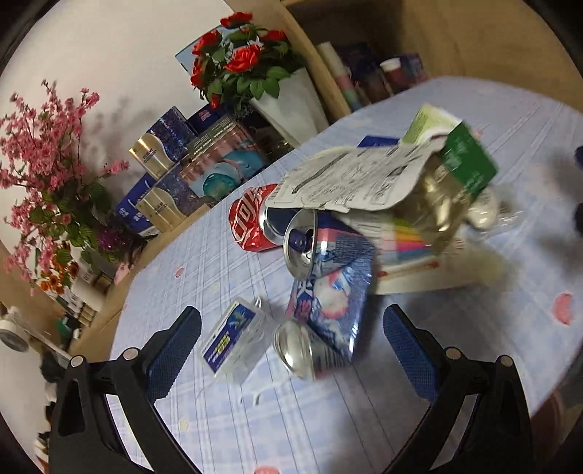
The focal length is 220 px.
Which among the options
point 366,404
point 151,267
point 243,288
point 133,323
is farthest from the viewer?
point 151,267

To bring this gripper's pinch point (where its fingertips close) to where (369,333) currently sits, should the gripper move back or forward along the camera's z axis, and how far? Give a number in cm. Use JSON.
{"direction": "forward", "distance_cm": 2.1}

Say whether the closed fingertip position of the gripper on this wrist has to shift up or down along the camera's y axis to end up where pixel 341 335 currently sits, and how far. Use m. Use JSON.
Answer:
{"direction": "down", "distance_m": 0.024}

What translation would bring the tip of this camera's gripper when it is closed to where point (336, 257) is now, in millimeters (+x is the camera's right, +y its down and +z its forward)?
(30, -25, 9)

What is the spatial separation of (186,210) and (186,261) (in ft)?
1.184

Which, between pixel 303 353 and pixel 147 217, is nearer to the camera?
pixel 303 353

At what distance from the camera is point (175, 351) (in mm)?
80

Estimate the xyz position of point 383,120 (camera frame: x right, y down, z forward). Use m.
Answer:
(0.190, -0.246, 0.378)

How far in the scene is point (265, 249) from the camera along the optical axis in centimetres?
29.2

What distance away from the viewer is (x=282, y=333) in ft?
0.510

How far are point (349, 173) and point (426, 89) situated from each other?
0.520 metres

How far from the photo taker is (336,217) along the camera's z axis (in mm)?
148

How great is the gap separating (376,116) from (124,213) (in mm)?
963

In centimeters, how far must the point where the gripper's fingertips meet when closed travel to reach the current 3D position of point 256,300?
11.9

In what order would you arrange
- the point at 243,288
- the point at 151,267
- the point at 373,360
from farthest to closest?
the point at 151,267 > the point at 243,288 > the point at 373,360

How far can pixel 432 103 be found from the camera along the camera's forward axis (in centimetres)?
33.7

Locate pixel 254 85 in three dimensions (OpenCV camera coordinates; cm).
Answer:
(-7.4, -32.5, 38.0)

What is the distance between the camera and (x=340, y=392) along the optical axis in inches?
5.15

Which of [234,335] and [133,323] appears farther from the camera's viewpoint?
[133,323]

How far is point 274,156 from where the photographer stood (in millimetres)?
631

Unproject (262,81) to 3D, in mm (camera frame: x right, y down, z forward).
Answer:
(-56, -329, 371)

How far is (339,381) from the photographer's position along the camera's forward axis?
0.451 feet

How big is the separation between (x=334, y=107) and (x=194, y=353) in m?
0.604

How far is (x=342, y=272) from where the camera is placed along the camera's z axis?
0.480ft

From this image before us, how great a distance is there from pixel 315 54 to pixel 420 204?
0.477 meters

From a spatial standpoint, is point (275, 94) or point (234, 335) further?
point (275, 94)

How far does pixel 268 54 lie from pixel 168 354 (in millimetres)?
553
